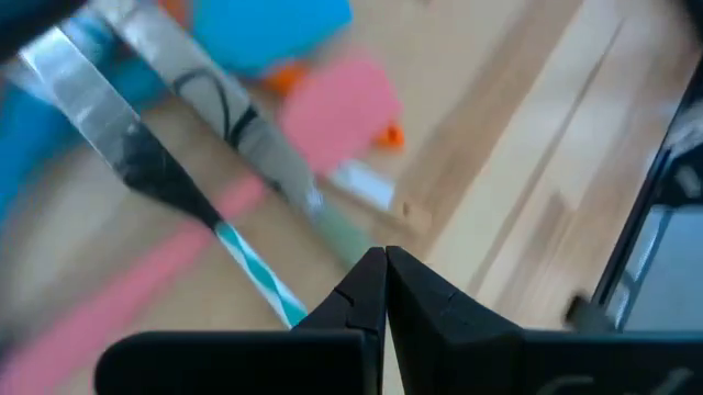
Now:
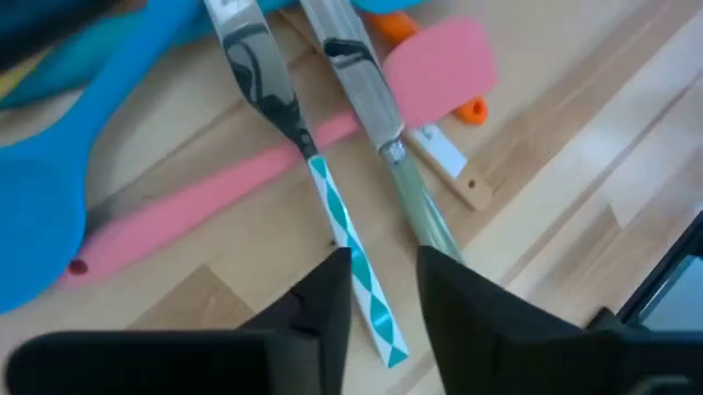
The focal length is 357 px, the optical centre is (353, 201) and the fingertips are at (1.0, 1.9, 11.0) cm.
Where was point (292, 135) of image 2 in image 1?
[198, 213]
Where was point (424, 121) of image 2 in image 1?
[337, 160]
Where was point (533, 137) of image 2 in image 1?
[461, 144]
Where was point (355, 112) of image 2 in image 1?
[257, 174]
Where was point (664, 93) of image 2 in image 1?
[583, 65]
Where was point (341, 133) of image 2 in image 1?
[248, 199]
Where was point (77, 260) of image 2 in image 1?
out of view
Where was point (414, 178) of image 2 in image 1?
[338, 222]
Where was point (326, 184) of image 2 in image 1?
[244, 254]
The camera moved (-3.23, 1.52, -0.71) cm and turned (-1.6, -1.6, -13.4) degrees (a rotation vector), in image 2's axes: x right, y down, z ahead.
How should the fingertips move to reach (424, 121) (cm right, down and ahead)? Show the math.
Match in image 1: (337, 160)
Lens distortion: small
Corrected for the turn = (337, 160) rotated by (1.6, 1.6, 13.4) degrees = (358, 149)
Shift in x = 358 − 424 = -66 px
Pixels from centre = 358 − 353 = 5 px
Depth = (focal length × move right − pixels from centre × move ahead) / shift = (357 × (-3.23) − 5 × (-0.71)) / (-66) = (-1153.11 − (-3.55)) / (-66) = -1149.56 / (-66) = 17.4 cm
Right of the camera = (x − centre x) × depth / focal length = (424 − 353) × 17.4 / 357 = 3.5 cm
Down from the camera = (y − centre y) × depth / focal length = (121 − 201) × 17.4 / 357 = -3.9 cm
From the fingertips = (right, down, depth) − fingertips = (3.5, -3.9, 17.4) − (1.0, 1.9, 11.0) = (2.5, -5.8, 6.4) cm
Between the fingers? no
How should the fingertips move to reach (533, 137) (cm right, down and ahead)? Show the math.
Match in image 1: (461, 144)
Lens distortion: small
Corrected for the turn = (461, 144) rotated by (1.6, 1.6, 13.4) degrees = (484, 161)
Shift in x = 484 − 533 = -49 px
Pixels from centre = 484 − 353 = 131 px
Depth = (focal length × move right − pixels from centre × move ahead) / shift = (357 × (-3.23) − 131 × (-0.71)) / (-49) = (-1153.11 − (-93.01)) / (-49) = -1060.1 / (-49) = 21.6 cm
Right of the camera = (x − centre x) × depth / focal length = (533 − 353) × 21.6 / 357 = 10.9 cm
Down from the camera = (y − centre y) × depth / focal length = (137 − 201) × 21.6 / 357 = -3.9 cm
From the fingertips = (right, down, depth) − fingertips = (10.9, -3.9, 21.6) − (1.0, 1.9, 11.0) = (9.9, -5.8, 10.6) cm
Between the fingers? no
